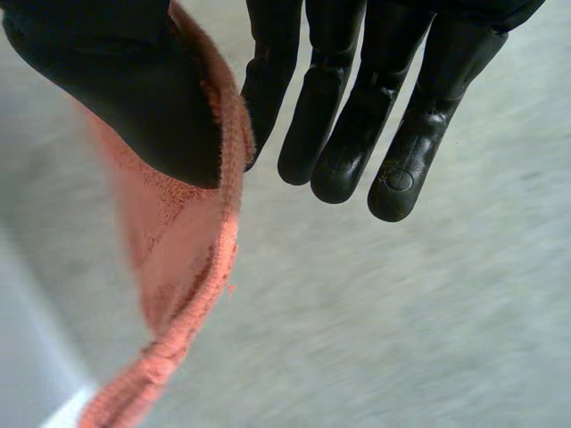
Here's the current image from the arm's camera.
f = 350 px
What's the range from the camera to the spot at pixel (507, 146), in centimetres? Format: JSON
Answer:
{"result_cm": 64.2}
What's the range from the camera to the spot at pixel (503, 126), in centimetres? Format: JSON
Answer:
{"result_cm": 64.2}
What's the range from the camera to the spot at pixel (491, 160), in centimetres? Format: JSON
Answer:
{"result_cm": 63.8}
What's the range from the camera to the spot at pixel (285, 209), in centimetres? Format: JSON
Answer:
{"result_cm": 60.3}
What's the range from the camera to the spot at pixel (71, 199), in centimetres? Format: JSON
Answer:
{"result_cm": 57.6}
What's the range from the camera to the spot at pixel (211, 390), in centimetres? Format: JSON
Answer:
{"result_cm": 58.3}
